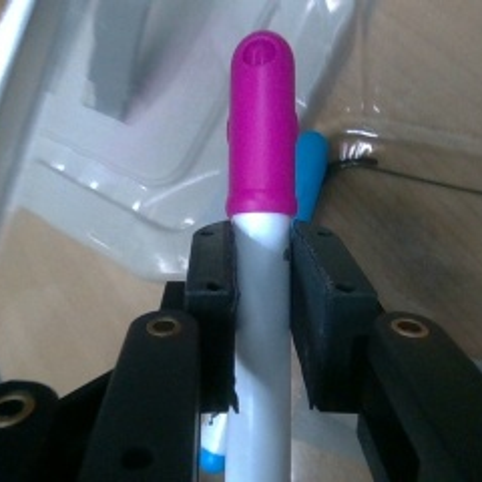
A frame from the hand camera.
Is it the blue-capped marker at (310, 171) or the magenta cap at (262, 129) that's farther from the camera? The blue-capped marker.
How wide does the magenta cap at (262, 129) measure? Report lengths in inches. I'd estimate 0.6 in.
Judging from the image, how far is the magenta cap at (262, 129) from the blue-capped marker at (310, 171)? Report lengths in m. 0.075 m or so.
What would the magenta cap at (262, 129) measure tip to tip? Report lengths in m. Roughly 0.041 m.
